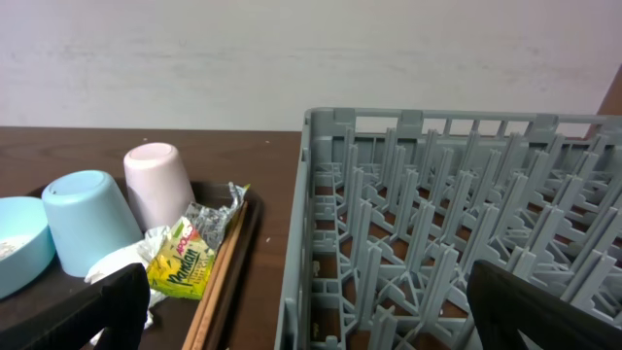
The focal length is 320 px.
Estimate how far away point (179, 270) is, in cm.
29.2
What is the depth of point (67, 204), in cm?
26.9
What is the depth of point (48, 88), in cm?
58.2
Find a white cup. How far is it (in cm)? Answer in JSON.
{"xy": [160, 195], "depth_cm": 33.6}
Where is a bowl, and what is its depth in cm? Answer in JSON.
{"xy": [26, 257], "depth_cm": 27.5}
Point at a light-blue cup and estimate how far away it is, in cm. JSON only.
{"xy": [91, 222], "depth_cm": 28.0}
